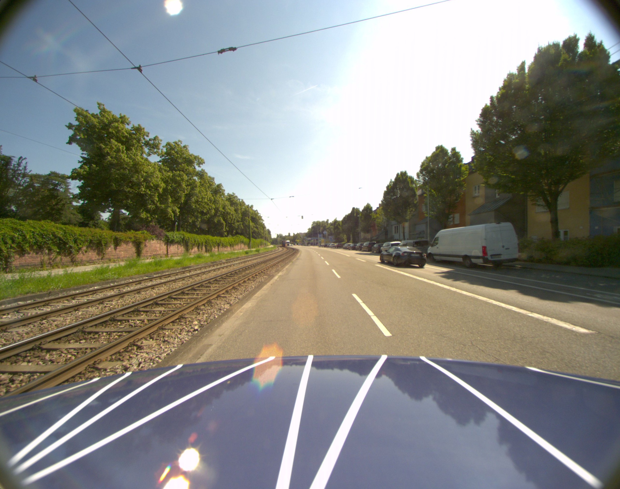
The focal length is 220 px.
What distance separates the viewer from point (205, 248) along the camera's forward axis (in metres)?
33.2

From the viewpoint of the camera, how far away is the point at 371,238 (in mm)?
53854

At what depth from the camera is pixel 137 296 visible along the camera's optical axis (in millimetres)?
7387

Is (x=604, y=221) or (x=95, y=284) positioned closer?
(x=95, y=284)

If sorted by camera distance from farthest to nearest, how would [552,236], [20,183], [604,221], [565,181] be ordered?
[20,183]
[552,236]
[604,221]
[565,181]

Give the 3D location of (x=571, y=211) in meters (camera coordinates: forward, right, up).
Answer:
(15.06, 18.02, 2.44)

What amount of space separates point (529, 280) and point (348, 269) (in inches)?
326

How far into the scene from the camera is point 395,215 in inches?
1356

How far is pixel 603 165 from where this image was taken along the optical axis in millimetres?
11329

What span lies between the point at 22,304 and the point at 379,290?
10.6 metres

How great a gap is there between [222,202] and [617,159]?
49651mm

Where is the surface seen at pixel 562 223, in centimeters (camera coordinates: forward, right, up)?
(1562, 1804, 168)

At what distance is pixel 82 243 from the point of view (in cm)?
1455

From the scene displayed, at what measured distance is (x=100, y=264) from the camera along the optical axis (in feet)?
51.9

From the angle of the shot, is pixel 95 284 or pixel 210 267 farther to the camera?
pixel 210 267

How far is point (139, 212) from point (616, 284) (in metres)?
31.5

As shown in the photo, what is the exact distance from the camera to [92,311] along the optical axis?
588 centimetres

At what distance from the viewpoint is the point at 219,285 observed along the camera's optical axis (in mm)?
9375

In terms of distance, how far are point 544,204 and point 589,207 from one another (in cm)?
292

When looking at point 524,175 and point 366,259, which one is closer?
point 524,175

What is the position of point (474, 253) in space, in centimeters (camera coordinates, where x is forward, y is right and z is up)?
(1300, 978, -40)

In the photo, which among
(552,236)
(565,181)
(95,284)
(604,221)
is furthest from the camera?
(552,236)

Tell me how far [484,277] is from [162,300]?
44.2 ft
